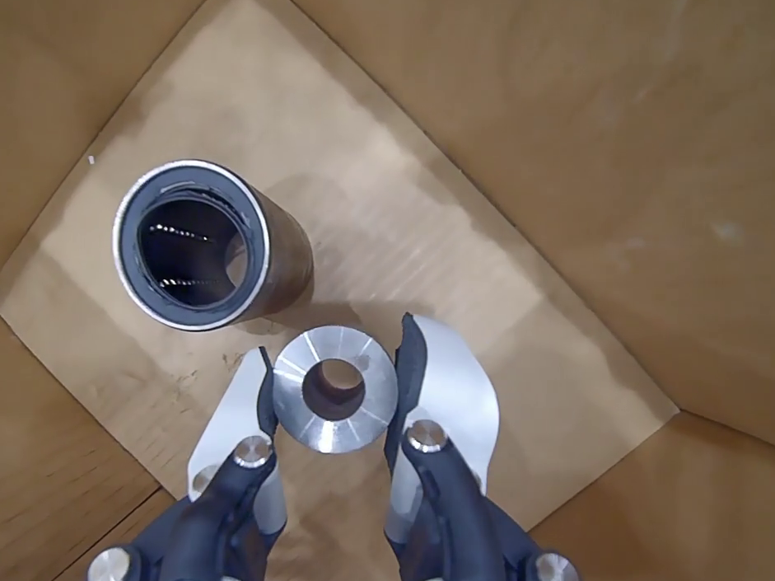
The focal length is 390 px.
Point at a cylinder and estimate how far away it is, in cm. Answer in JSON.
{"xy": [207, 253], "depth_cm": 16.2}
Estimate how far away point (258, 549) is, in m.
0.081
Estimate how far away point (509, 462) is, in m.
0.185
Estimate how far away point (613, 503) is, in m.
0.163
